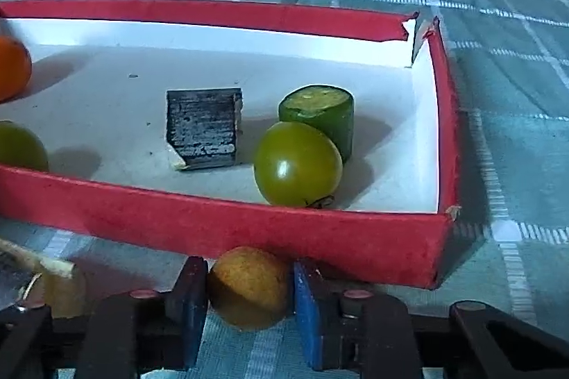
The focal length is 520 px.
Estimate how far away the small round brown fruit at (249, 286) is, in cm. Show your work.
Physical span: about 2.5 cm
Endpoints: (249, 247), (249, 330)
Apparent span = 330 - 247 = 83 px
Depth = focal length * physical span / apparent span = 520 * 2.5 / 83 = 15.7 cm
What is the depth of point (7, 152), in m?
0.197
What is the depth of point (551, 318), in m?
0.157
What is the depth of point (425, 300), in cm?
16.9
